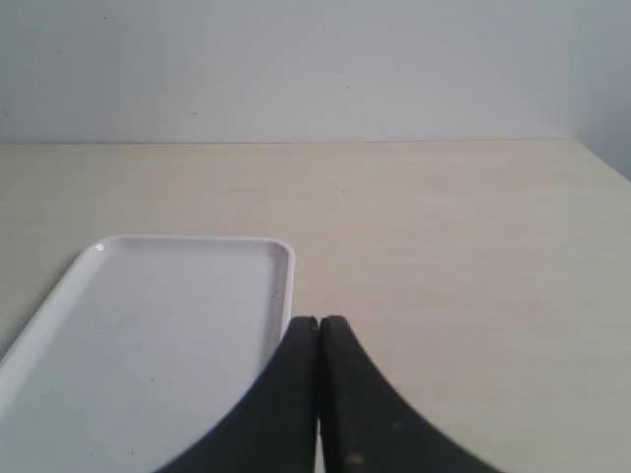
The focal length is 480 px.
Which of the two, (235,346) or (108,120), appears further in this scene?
(108,120)

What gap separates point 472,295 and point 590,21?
42.1 centimetres

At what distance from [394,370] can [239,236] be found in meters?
0.217

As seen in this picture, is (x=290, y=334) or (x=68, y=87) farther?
(x=68, y=87)

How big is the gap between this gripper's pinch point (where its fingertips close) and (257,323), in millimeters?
275

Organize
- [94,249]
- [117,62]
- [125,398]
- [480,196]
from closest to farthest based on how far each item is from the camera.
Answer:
[125,398]
[94,249]
[480,196]
[117,62]

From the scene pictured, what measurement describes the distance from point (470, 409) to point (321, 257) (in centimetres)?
19.1

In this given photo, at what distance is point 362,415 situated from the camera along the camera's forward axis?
75 millimetres

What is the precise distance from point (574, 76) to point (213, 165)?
49.5 cm

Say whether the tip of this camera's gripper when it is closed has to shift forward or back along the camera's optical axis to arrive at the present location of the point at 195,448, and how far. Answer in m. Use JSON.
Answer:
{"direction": "back", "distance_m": 0.054}

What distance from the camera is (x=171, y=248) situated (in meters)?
0.468

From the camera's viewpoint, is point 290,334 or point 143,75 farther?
point 143,75

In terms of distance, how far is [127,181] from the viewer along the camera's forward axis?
23.37 inches

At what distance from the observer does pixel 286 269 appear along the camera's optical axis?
0.436m

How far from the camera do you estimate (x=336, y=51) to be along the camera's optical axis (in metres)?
0.626

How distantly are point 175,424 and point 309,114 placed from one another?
18.38 inches

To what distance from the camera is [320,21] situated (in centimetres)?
60.3

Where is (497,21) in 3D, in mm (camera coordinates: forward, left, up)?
(609, -228, 244)

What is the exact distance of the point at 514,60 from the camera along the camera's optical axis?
0.641 meters

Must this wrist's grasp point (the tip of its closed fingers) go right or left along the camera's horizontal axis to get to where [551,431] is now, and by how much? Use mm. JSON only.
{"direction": "right", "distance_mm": 149}

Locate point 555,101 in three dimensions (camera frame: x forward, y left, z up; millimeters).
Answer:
(678, -334, 161)

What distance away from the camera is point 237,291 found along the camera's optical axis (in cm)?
41.9

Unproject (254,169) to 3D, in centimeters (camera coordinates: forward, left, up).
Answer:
(62.8, 7.7, 6.2)

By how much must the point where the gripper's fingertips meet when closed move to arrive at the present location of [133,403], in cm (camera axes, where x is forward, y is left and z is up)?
(20.2, 12.0, -8.9)

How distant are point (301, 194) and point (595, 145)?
463 mm

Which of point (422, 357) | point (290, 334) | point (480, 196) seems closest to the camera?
point (290, 334)

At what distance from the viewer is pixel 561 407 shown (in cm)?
32.6
